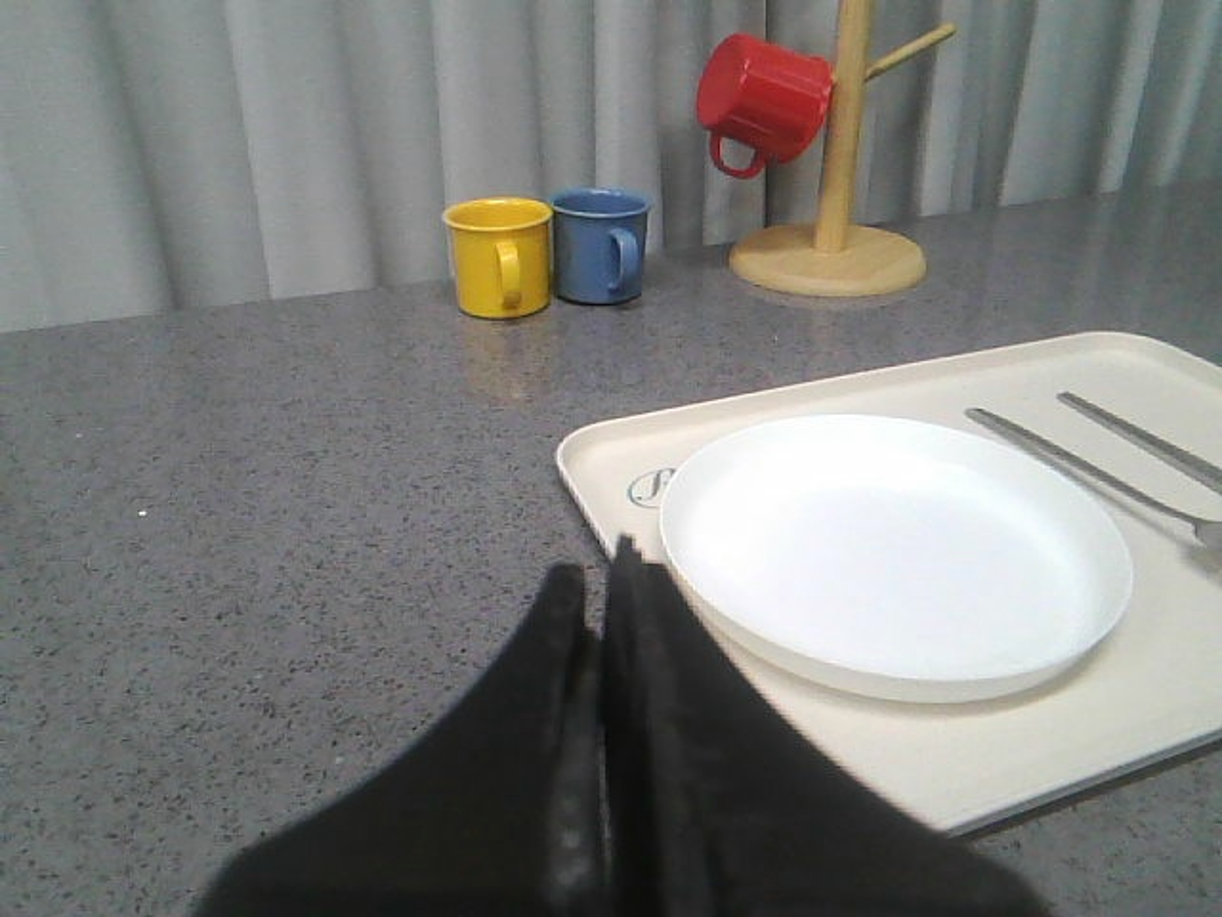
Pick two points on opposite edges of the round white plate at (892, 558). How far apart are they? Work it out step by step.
Real span ≈ 17.6 cm
Opposite edges: (662, 512), (1124, 604)
Apparent span = √((1124 - 662)² + (604 - 512)²) = 471 px
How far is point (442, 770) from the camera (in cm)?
7.2
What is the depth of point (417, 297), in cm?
70.6
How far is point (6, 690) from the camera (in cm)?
34.0
